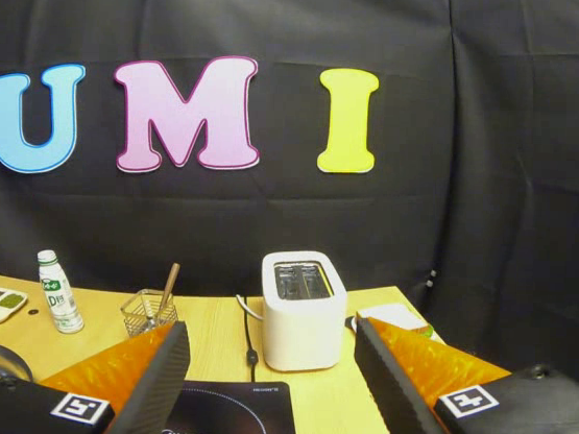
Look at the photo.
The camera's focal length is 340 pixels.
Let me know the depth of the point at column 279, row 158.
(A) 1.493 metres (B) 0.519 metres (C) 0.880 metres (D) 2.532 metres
C

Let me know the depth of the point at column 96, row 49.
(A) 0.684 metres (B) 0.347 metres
A

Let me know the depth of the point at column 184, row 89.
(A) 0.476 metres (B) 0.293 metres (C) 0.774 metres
C

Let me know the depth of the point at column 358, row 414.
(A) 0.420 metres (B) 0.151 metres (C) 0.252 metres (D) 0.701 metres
A

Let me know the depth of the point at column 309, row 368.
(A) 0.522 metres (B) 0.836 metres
A

